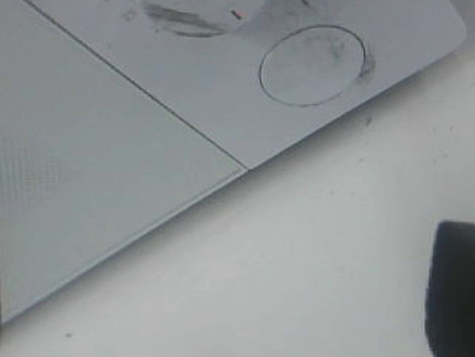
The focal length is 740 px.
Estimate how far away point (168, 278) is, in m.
0.295
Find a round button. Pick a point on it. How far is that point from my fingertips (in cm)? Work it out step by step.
Where the fingertips would meet: pixel (212, 275), depth: about 12.0 cm
Round button: pixel (315, 66), depth: about 24.2 cm
Forward = object depth - fingertip depth = 24.2 - 12.0 = 12.2 cm
Right of the fingertips: about 3.4 cm
Down from the fingertips: about -3.7 cm
Distance = sqrt(forward^2 + right^2 + down^2) = sqrt(12.2^2 + 3.4^2 + (-3.7)^2) = 13.2 cm
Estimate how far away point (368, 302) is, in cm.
23.8
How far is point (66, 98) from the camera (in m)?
0.235
